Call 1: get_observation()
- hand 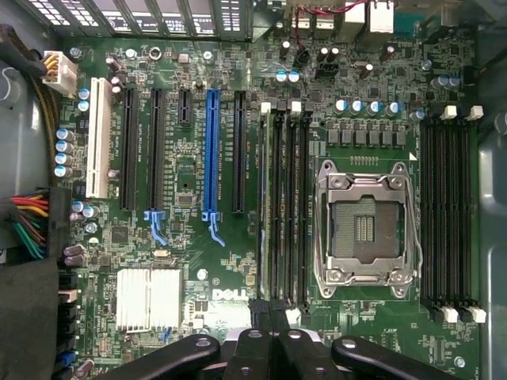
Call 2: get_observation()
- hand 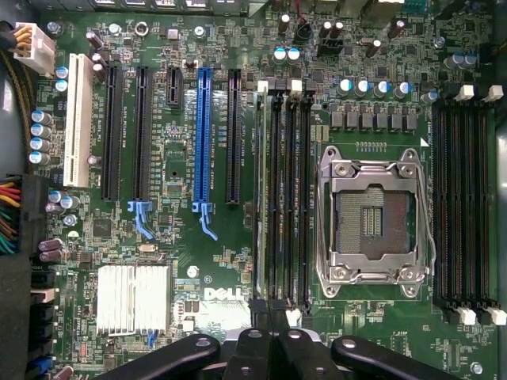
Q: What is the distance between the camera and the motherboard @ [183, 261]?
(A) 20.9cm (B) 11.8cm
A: (A) 20.9cm
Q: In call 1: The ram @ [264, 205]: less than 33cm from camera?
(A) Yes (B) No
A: (A) Yes
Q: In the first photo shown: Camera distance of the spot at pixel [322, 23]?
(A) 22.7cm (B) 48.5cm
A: (A) 22.7cm
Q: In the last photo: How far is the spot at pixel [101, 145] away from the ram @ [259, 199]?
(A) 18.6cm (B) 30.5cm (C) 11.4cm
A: (C) 11.4cm
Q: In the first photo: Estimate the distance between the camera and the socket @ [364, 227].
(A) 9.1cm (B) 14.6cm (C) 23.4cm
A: (C) 23.4cm
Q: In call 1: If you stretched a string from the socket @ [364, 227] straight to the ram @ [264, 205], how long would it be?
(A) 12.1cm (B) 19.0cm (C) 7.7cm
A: (C) 7.7cm
